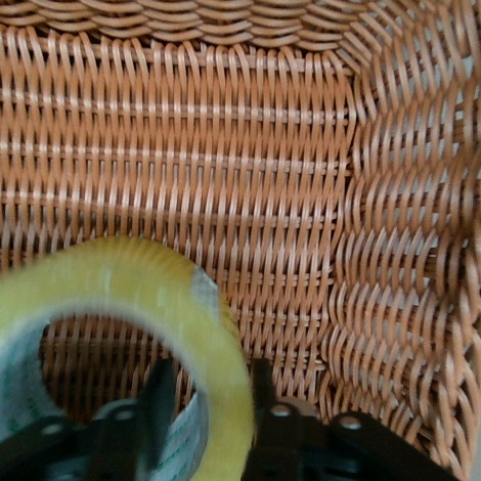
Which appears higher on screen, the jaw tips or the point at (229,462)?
the jaw tips

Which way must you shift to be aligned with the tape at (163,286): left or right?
left

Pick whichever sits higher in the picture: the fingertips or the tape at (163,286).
the tape at (163,286)

